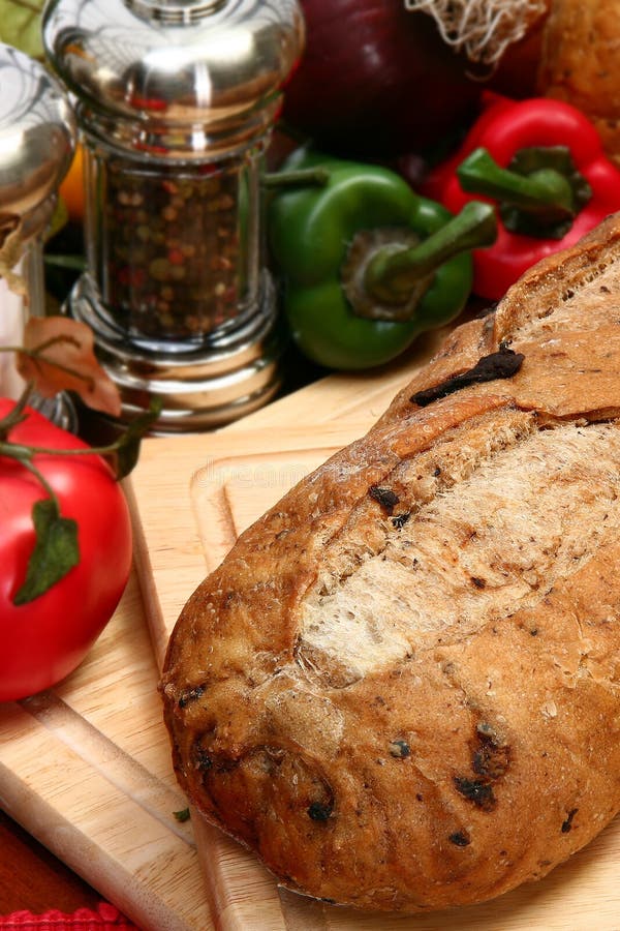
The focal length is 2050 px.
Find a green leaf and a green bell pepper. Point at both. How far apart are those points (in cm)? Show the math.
Green leaf: pixel (49, 550), depth ≈ 56.8 cm
Green bell pepper: pixel (367, 259), depth ≈ 73.8 cm
Difference in the image plane ≈ 13.5 cm
Depth difference = 73.8 − 56.8 = 17.0 cm
Total distance = √(difference in the image plane² + depth difference²) = √(13.5² + 17.0²) = 21.7 cm
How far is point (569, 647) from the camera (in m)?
0.53
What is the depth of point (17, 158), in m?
0.62
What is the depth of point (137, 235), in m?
0.70
